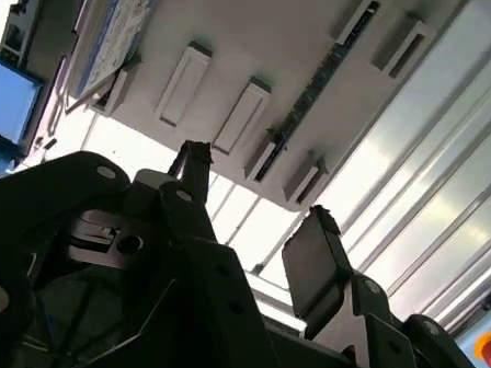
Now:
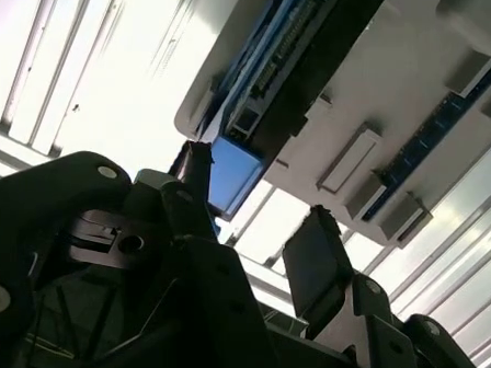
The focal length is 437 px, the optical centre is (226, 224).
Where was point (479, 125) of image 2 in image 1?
[372, 78]
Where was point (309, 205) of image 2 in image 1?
hidden
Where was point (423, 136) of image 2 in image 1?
[310, 89]
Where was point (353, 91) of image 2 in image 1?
[234, 44]
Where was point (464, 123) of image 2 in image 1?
[355, 76]
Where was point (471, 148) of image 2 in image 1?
[368, 103]
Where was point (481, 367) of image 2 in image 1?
hidden
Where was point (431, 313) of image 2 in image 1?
hidden
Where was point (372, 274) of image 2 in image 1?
hidden
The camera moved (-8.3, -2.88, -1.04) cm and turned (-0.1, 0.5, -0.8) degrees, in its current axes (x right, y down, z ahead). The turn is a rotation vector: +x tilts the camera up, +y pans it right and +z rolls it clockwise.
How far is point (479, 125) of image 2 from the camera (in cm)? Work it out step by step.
In image 1: (372, 78)
Lens distortion: small
Without the rotation = (372, 78) rotated by (0.1, -0.5, 0.8) degrees = (370, 80)
Shift in x = 370 - 479 = -109 px
Pixels from centre = 370 - 226 = 144 px
Depth = (focal length * move right - pixels from centre * move ahead) / shift = (437 * (-8.3) - 144 * (-1.04)) / (-109) = (-3627.1 - (-149.76)) / (-109) = -3477.34 / (-109) = 31.9 cm
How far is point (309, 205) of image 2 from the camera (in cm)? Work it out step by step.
In image 1: hidden, so can't triangulate
Estimated depth: about 34.7 cm
